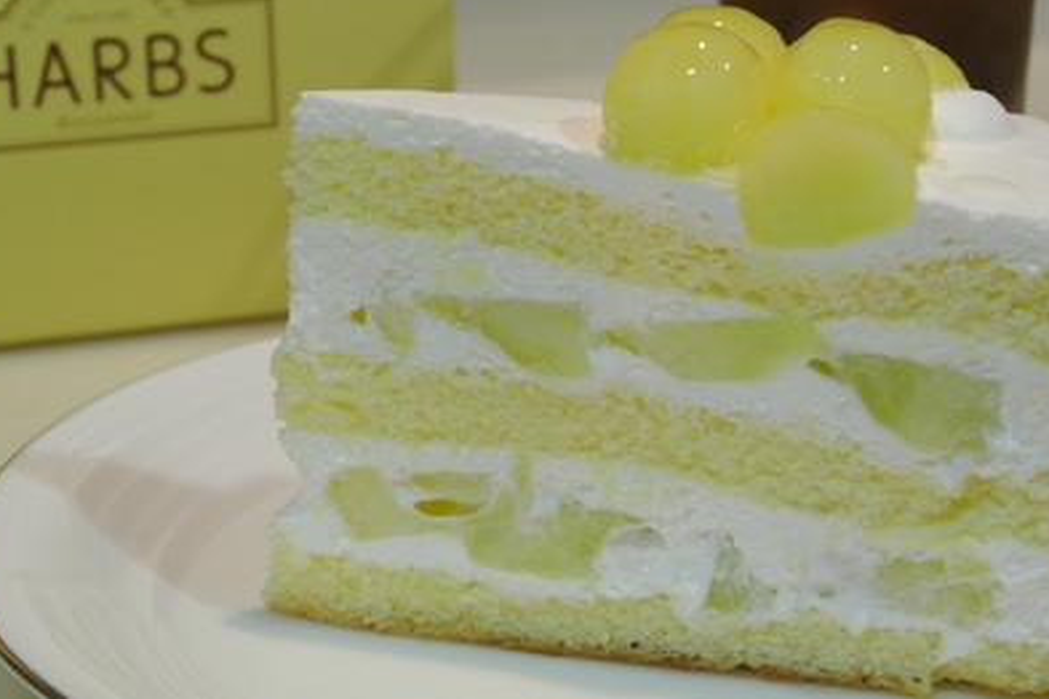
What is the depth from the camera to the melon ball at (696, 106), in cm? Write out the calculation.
Opposite edges: (601, 98), (770, 97)
Physical size across the line of sight ≈ 2.5 cm
Size in pixels = sqrt((770 - 601)^2 + (98 - 97)^2) = 169 px
Focal length ≈ 2420 px
Distance from the camera = focal length * physical size / size in pixels = 2420 * 2.5 / 169 = 35.8 cm
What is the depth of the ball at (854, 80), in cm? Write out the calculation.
Opposite edges: (778, 65), (931, 115)
Physical size across the line of sight ≈ 2.5 cm
Size in pixels = sqrt((931 - 778)^2 + (115 - 65)^2) = 161 px
Distance from the camera = focal length * physical size / size in pixels = 2420 * 2.5 / 161 = 37.6 cm
